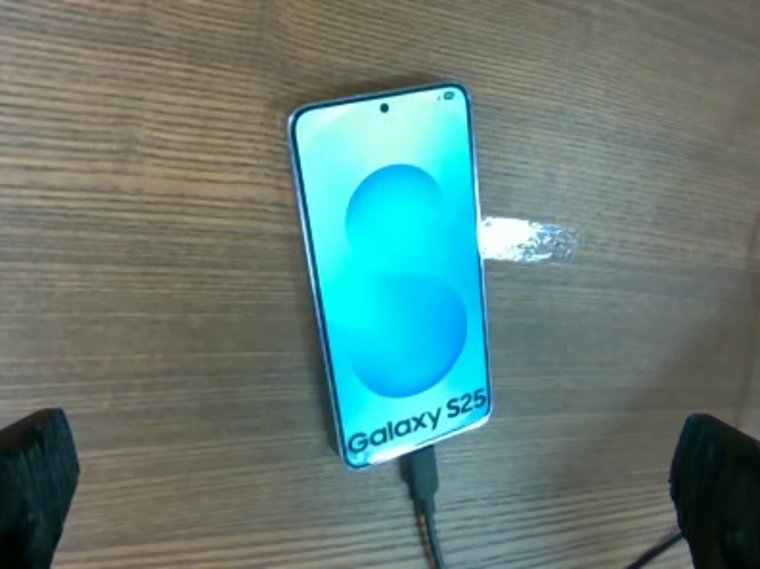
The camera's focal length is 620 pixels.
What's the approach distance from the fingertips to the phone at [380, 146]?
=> 140 mm.
